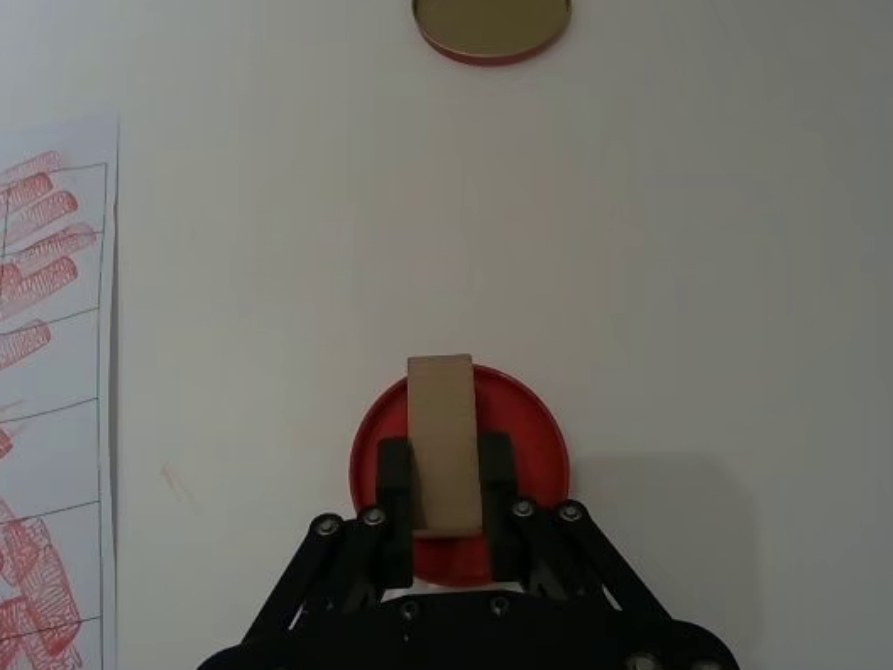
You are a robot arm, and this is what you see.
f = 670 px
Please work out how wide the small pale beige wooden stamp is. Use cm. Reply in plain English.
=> 1.5 cm wide.
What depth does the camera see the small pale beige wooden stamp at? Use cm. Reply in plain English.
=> I'd estimate 15.9 cm.
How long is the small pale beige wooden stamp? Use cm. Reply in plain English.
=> I'd guess 4.3 cm.
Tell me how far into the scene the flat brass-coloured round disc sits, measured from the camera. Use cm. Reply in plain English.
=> Somewhere near 28.2 cm.
